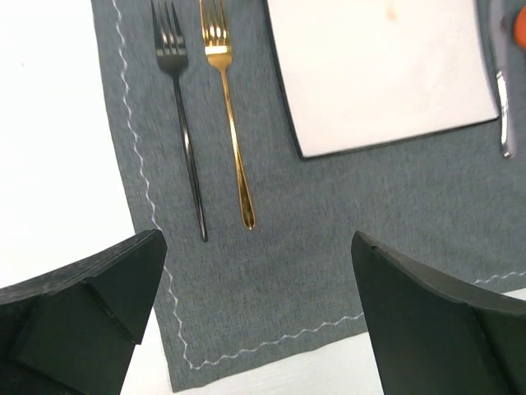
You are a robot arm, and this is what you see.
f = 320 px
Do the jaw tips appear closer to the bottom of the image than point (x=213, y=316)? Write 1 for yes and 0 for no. 0
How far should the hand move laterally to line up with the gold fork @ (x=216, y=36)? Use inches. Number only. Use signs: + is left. 1.8
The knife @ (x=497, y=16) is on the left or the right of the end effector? right
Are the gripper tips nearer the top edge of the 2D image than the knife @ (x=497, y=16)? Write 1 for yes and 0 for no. 0
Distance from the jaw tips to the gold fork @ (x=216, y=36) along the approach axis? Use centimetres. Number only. 23.4
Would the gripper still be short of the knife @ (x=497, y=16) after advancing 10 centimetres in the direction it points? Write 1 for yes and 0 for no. 1
